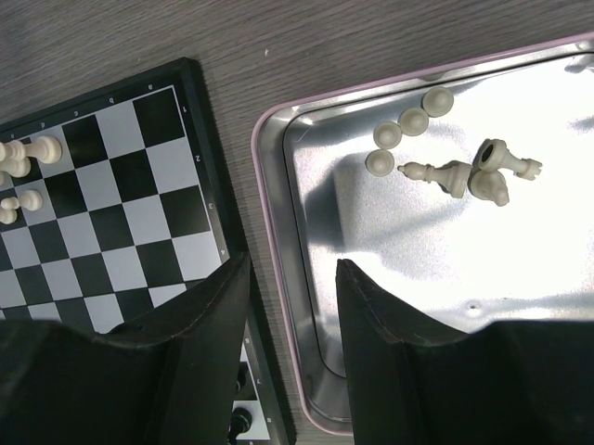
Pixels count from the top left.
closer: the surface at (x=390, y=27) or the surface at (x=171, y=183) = The surface at (x=390, y=27).
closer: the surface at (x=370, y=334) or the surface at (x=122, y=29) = The surface at (x=370, y=334).
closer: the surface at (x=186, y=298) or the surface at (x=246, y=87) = The surface at (x=186, y=298).
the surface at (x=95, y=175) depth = 256mm.
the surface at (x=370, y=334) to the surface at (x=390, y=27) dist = 187mm.
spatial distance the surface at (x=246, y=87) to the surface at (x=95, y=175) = 126mm.
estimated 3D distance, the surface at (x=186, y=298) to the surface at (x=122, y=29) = 231mm.
